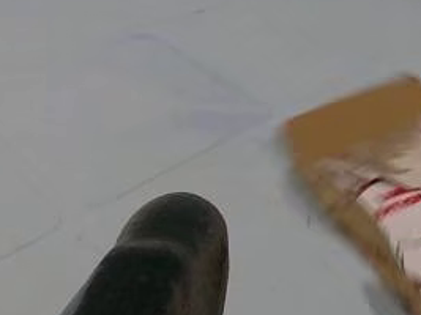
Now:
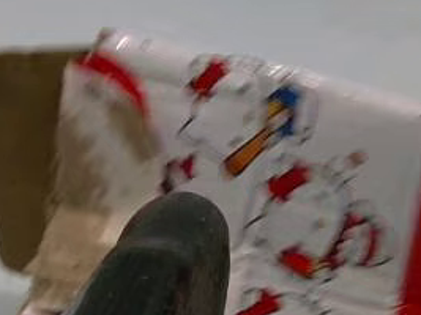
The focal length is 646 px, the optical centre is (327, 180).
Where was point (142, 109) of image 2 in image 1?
moved
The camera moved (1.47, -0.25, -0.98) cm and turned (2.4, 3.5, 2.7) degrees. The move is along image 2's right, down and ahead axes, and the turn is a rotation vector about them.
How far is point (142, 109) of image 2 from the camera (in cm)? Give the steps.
Match in image 1: it moved, so can't triangulate
Depth by eye: about 16.2 cm
